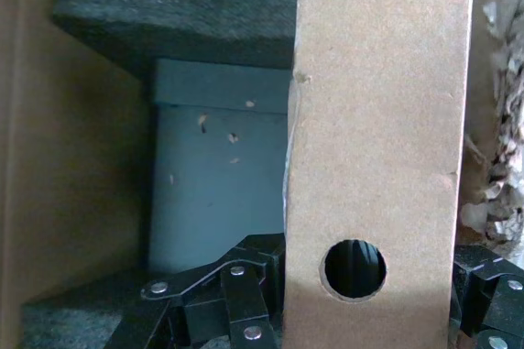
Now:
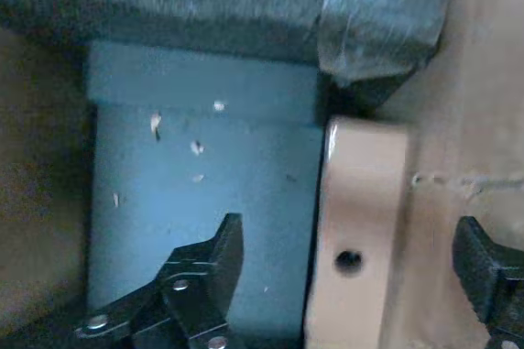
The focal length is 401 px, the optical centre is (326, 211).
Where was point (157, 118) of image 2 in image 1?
[203, 116]
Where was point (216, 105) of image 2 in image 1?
[247, 105]
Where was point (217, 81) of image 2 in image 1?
[248, 87]
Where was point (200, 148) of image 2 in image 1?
[235, 138]
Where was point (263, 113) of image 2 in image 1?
[283, 109]
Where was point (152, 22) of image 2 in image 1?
[204, 44]
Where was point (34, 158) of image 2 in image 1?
[113, 148]
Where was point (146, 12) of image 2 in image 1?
[201, 37]
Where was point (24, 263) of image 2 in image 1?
[104, 226]
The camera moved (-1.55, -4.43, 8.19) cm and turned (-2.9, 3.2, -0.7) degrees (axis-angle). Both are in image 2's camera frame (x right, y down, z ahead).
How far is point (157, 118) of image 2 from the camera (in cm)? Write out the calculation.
Same point in image 1: (203, 116)
Lens distortion: small
With the camera's turn undone = (203, 116) rotated by (2.9, -3.2, 0.7) degrees = (178, 91)
Disparity in y = 91 - 118 = -27 px
Pixels from centre = 91 - 211 = -120 px
Depth = (focal length · move down - pixels from centre · move ahead) / disparity = (401 · (-4.43) - (-120) · 8.19) / (-27) = (-1776.43 - (-982.8)) / (-27) = -793.63 / (-27) = 29.4 cm
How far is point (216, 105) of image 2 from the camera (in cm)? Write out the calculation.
Same point in image 1: (247, 105)
Lens distortion: small
With the camera's turn undone = (247, 105) rotated by (2.9, -3.2, 0.7) degrees = (224, 80)
Disparity in y = 80 - 105 = -25 px
Pixels from centre = 80 - 211 = -131 px
Depth = (focal length · move down - pixels from centre · move ahead) / disparity = (401 · (-4.43) - (-131) · 8.19) / (-25) = (-1776.43 - (-1072.89)) / (-25) = -703.54 / (-25) = 28.1 cm
